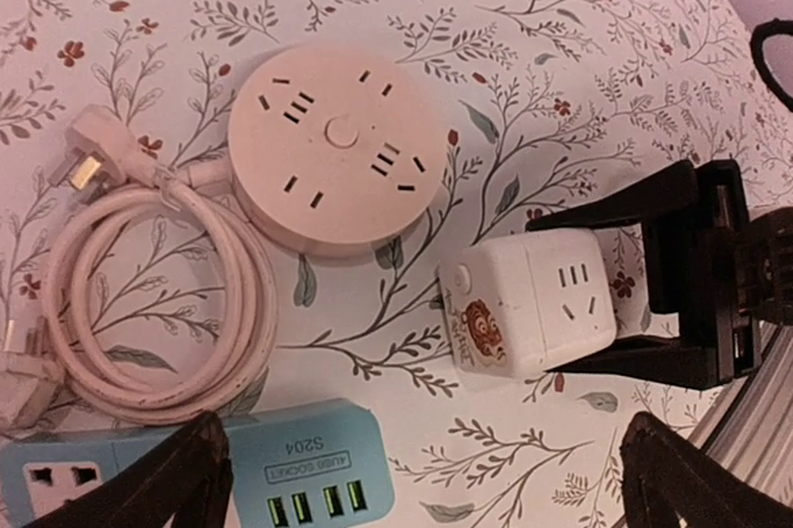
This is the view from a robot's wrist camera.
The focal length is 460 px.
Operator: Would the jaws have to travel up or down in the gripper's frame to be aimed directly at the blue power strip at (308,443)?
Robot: down
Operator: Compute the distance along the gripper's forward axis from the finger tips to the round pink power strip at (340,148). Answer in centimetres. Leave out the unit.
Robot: 12.8
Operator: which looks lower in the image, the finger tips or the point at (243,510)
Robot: the point at (243,510)
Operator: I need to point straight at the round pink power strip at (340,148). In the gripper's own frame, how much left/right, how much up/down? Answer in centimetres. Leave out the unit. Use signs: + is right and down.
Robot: [-3.7, -2.8]
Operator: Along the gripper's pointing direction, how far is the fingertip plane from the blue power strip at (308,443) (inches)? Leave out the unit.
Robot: 1.6
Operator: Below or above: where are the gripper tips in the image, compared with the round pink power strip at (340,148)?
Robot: below
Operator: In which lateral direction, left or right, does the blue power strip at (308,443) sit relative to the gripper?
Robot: left
